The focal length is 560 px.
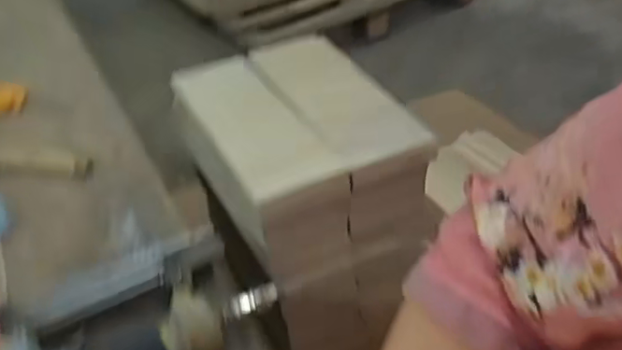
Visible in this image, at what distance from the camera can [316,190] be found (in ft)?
1.839

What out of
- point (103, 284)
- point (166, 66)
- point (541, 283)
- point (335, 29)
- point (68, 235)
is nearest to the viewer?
point (541, 283)

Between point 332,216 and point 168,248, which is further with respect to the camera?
point 332,216

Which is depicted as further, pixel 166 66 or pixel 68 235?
pixel 166 66

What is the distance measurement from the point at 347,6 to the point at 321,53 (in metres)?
1.552

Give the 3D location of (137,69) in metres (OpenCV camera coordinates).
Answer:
(-0.585, -0.356, 1.837)

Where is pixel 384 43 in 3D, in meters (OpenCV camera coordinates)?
(0.285, -0.517, 2.227)

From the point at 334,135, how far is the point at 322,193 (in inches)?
2.64

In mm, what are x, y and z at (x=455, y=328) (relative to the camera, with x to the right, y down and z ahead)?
(78, 84, 315)

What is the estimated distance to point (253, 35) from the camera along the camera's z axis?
212.2cm

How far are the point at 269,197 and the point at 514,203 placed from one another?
0.863 feet

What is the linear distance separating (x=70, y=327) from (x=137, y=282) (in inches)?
2.69

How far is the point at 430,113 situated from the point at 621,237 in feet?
3.411

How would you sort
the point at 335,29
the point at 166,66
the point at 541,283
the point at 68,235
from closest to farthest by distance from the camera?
the point at 541,283, the point at 68,235, the point at 166,66, the point at 335,29

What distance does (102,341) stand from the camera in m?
0.467

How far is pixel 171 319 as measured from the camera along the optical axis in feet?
1.491

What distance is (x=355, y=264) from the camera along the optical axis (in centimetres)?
67.9

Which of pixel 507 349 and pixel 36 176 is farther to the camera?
pixel 36 176

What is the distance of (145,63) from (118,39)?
0.115 meters

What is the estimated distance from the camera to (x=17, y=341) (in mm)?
451

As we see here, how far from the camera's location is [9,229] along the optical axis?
0.588m

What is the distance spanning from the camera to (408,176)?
0.618 metres

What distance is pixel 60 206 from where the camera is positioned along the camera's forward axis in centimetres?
63.4
